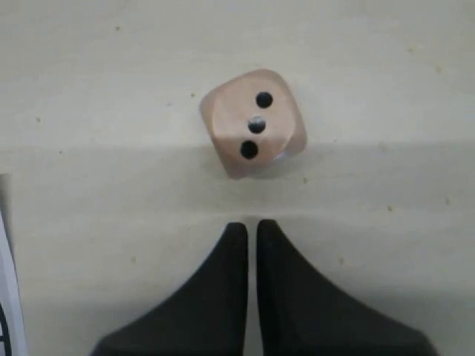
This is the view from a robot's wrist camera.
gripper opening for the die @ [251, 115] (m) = 0.028
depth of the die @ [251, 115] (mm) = 111
